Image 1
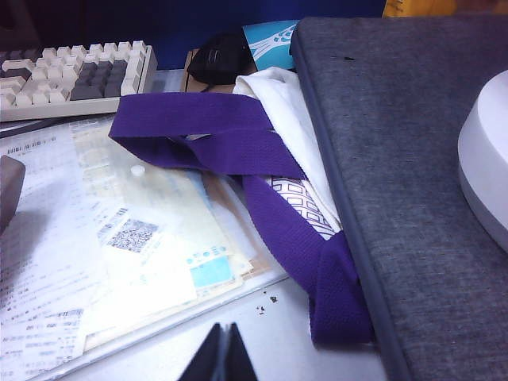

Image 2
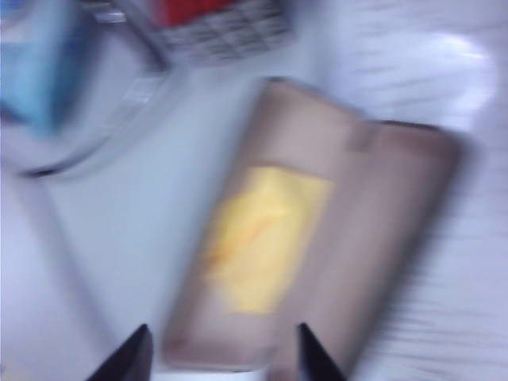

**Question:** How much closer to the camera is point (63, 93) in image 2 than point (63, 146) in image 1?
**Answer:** 121 mm

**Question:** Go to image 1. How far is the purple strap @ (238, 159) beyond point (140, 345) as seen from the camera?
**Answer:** Approx. 48 mm

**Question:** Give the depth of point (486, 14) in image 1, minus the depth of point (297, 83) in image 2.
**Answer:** 185 mm

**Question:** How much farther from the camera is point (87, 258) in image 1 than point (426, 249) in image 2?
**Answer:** 74 mm

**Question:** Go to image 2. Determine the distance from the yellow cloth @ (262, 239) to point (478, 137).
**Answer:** Approx. 125 mm

